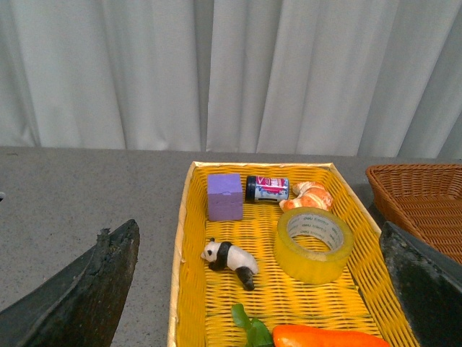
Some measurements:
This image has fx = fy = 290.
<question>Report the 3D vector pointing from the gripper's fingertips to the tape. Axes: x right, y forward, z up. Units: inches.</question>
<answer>(3.8, 11.1, -4.0)</answer>
